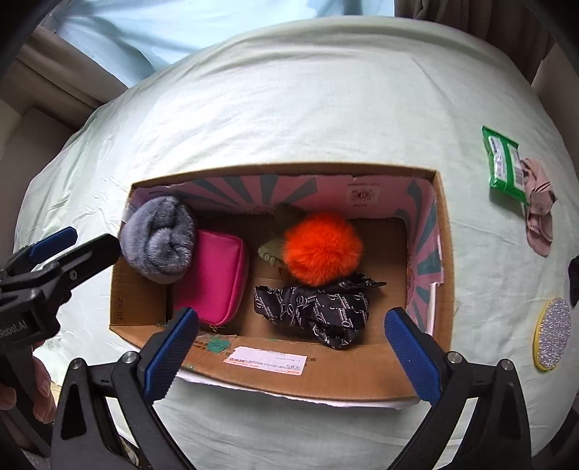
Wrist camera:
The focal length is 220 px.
Identify whichever of the surface at <206, 385> and the surface at <371, 410> lies farther from the camera. Use a full sentence.
Answer:
Ranking the surface at <206, 385> and the surface at <371, 410> by depth, the farther comes out as the surface at <206, 385>.
The surface at <392, 396> vs the surface at <232, 188>, which is nearer the lens? Use a full sentence.
Answer:
Weighing the surface at <392, 396> against the surface at <232, 188> for camera distance, the nearer is the surface at <392, 396>.
I'd like to know the distance between the surface at <206, 385> and the surface at <459, 186>. Use a full sentence.
Answer:
Measured in 3D, the distance from the surface at <206, 385> to the surface at <459, 186> is 0.416 meters.
Along the viewing direction, how far away is the surface at <459, 186>? Use a full sentence.
Answer:
The surface at <459, 186> has a depth from the camera of 0.213 meters.
How far is the surface at <356, 219> from me, looking through this camera? Use a full sentence.
Answer:
The distance between the camera and the surface at <356, 219> comes out to 0.234 meters.
Range to the surface at <143, 192>? Tell me briefly.
Answer:
The camera depth at the surface at <143, 192> is 0.215 meters.
